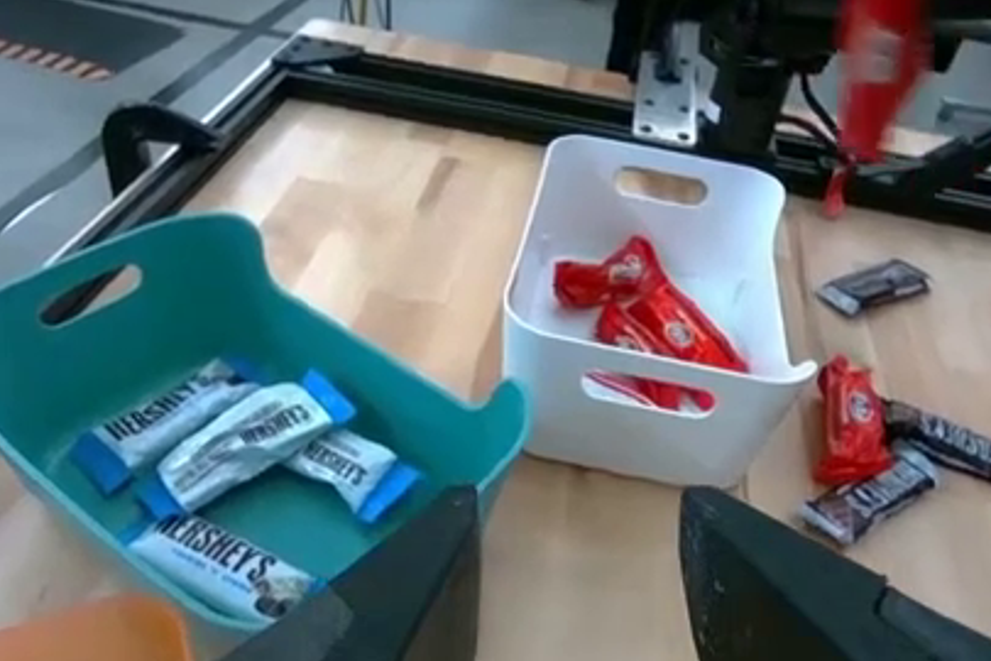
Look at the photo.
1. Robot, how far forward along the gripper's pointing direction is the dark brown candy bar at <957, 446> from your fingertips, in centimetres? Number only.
28.1
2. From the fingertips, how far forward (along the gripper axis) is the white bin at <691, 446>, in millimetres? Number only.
230
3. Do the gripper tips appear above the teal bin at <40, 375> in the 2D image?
no
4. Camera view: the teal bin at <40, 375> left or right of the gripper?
left
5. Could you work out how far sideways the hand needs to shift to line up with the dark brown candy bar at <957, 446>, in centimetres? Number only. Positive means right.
22.3
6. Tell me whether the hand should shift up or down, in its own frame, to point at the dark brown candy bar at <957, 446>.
down
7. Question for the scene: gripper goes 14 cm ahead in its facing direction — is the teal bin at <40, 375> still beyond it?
yes
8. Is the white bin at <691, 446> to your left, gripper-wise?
no
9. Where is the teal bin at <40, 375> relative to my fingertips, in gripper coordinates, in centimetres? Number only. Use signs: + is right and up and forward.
[-20.8, -5.6, 21.3]
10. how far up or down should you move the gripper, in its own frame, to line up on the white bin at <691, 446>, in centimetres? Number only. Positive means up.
-9.5
